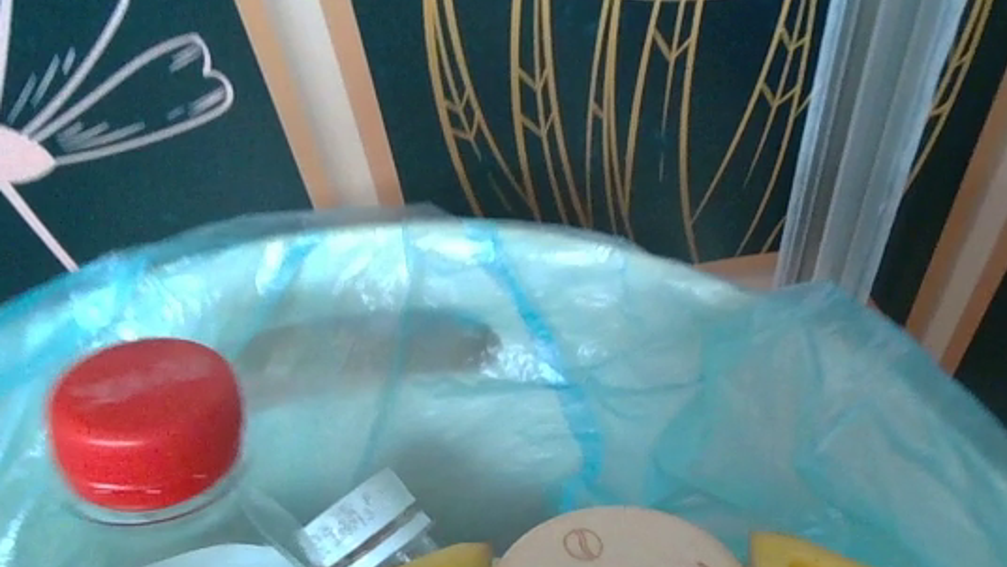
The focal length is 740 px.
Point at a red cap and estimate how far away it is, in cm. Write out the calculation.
Position in the image: (143, 413)
Edges: (133, 343), (161, 508)
Apparent size = sqrt((161 - 133)**2 + (508 - 343)**2) = 167 px
Actual size ~ 2.9 cm
Depth = focal length * actual size / apparent size = 740 * 2.9 / 167 = 12.9 cm
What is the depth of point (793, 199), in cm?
42.0
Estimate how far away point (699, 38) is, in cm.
33.9
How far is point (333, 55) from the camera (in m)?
0.307
